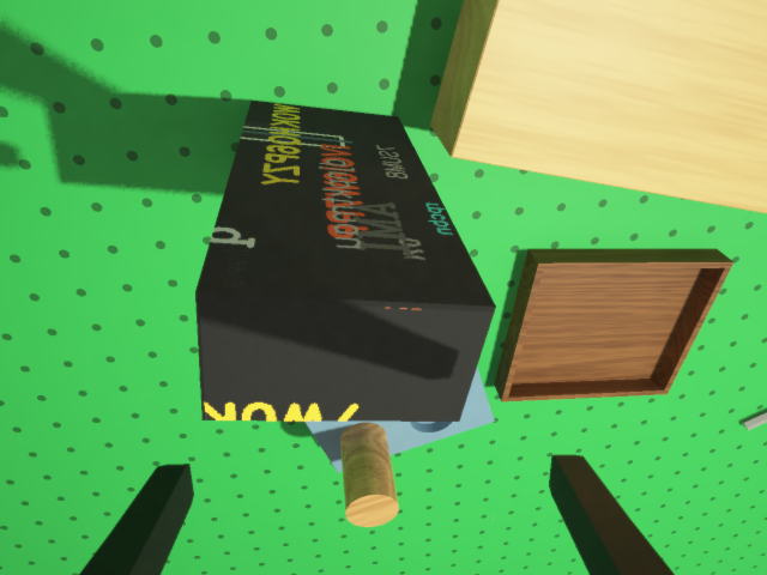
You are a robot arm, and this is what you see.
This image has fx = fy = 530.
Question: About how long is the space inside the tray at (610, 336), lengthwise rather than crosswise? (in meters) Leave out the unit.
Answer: 0.09

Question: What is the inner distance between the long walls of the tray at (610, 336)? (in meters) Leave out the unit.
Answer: 0.08

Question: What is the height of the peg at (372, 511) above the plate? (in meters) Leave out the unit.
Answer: 0.04

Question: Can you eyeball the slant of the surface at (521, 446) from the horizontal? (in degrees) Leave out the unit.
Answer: 0

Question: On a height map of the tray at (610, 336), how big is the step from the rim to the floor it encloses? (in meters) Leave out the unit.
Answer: 0.01

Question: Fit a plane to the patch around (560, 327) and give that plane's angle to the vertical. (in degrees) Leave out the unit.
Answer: 90

